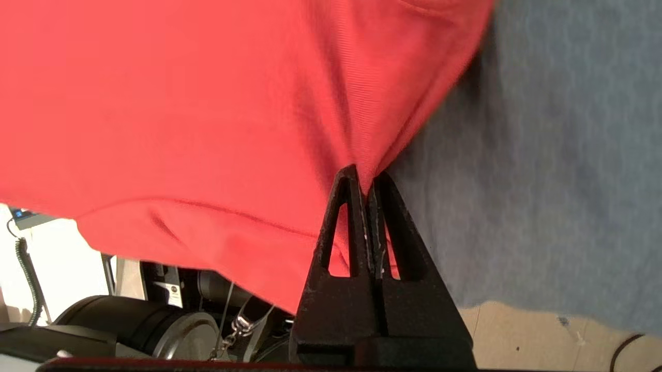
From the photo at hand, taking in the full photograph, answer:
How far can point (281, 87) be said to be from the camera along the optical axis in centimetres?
12.6

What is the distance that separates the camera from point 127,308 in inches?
16.44

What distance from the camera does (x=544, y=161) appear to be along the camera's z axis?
108mm

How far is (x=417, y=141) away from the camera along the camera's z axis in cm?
12.4

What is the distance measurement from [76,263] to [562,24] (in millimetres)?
1314

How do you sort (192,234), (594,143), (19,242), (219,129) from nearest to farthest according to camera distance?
1. (594,143)
2. (219,129)
3. (192,234)
4. (19,242)

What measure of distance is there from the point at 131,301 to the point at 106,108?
0.364m

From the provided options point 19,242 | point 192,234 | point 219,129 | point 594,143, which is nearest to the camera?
point 594,143

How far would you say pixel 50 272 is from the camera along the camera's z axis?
1.073 meters

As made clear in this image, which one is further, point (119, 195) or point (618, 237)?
point (119, 195)

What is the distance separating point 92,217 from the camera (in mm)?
201

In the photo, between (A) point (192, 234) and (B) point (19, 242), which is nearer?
(A) point (192, 234)

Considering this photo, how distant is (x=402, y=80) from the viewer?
0.104 meters

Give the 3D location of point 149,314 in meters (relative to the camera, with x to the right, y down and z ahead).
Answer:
(-0.231, 0.160, 0.407)

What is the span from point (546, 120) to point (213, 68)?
0.408 feet

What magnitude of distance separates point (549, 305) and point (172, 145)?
0.194 metres

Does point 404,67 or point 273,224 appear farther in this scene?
point 273,224

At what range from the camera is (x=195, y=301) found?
0.675m

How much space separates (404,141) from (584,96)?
5.5cm

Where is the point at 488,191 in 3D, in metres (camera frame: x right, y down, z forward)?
(0.056, 0.002, 0.120)

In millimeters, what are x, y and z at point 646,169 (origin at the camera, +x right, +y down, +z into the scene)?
(95, -5, 100)

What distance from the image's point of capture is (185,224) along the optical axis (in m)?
0.171

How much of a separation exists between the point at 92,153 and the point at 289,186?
4.77 inches
